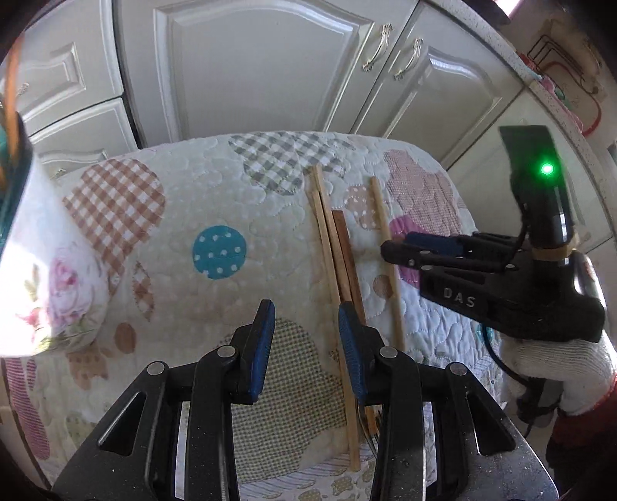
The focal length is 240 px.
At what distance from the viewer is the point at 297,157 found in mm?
220

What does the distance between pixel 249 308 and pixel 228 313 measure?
0.050ft

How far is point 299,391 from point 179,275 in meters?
0.117

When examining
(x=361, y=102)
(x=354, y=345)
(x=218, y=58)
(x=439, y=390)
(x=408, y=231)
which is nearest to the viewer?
(x=439, y=390)

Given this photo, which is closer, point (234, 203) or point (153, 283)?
point (153, 283)

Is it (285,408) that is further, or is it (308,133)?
(308,133)

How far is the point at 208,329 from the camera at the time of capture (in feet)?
0.475

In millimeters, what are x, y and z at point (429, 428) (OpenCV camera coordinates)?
(109, 154, 143)

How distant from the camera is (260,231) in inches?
7.20

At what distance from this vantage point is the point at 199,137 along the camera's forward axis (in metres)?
0.392

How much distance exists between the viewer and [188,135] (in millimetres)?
380

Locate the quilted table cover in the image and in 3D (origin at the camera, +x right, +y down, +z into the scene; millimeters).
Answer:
(216,200), at (-73, -42, 183)

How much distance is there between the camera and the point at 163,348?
131mm

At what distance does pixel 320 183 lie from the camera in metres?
0.211

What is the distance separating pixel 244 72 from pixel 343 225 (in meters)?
0.308

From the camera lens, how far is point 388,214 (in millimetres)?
224

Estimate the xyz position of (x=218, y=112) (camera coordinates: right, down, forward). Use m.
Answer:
(-0.156, -0.251, 0.353)

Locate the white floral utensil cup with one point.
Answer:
[46, 269]

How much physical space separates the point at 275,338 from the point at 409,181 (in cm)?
22.6
